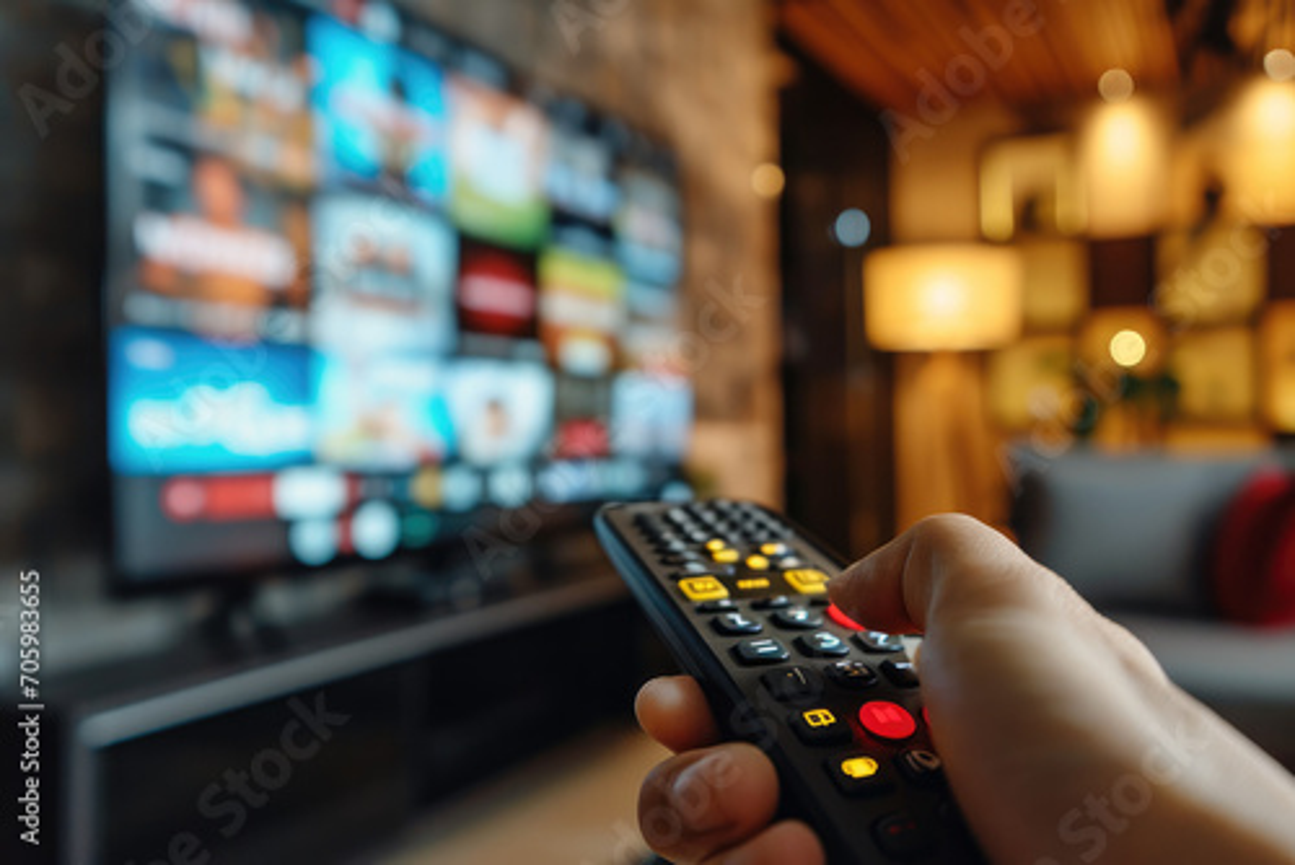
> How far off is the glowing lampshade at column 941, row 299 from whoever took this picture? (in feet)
10.6
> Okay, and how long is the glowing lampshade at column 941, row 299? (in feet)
1.3
